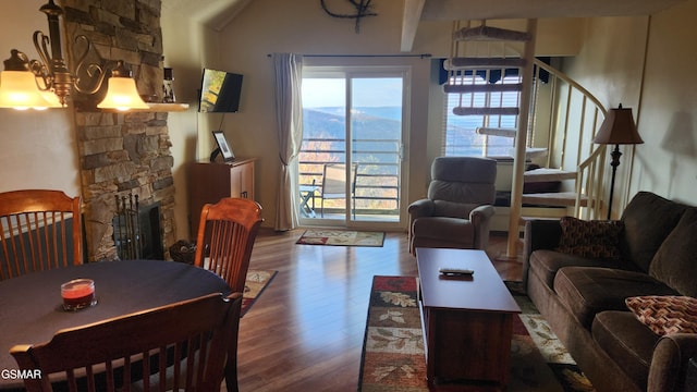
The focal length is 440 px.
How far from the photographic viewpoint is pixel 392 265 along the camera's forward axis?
423 centimetres

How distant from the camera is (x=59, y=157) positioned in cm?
285

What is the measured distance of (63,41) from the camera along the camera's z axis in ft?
9.45

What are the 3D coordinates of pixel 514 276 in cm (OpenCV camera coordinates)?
(151, 73, 396)

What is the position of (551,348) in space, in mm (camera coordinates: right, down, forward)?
(1242, 936, 2672)

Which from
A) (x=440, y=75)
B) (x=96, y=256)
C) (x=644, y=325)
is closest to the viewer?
(x=644, y=325)

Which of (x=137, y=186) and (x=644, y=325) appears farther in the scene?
(x=137, y=186)

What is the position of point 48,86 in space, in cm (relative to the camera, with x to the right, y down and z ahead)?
(-118, -43, 172)

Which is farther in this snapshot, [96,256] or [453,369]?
[96,256]

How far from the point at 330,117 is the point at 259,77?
976 millimetres

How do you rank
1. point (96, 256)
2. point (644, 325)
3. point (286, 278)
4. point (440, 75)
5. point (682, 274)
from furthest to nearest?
1. point (440, 75)
2. point (286, 278)
3. point (96, 256)
4. point (682, 274)
5. point (644, 325)

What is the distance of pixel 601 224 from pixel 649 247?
1.22 feet

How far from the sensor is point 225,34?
5273 mm

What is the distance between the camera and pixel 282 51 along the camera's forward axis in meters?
5.24

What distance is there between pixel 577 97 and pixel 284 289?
13.1 feet

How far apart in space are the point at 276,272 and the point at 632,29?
389 centimetres

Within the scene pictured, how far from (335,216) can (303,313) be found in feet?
8.64

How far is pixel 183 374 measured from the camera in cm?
163

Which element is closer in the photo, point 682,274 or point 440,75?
point 682,274

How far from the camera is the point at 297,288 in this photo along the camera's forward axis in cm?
364

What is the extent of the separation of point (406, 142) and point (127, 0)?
321cm

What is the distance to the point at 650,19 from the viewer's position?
11.9 feet

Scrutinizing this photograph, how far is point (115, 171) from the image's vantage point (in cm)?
342
